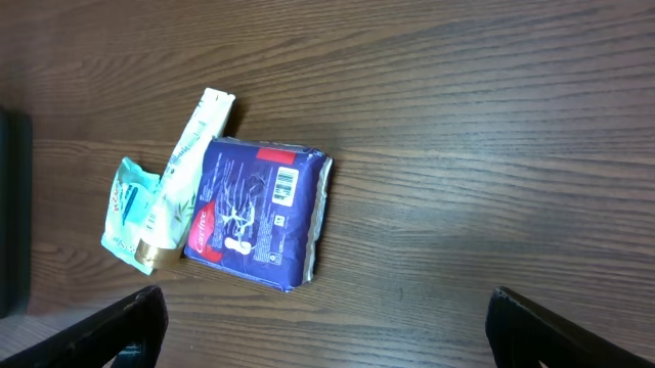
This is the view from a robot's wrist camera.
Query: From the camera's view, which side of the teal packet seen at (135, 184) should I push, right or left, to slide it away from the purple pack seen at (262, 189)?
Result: right
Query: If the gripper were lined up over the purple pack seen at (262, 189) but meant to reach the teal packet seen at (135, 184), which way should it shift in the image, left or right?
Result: left
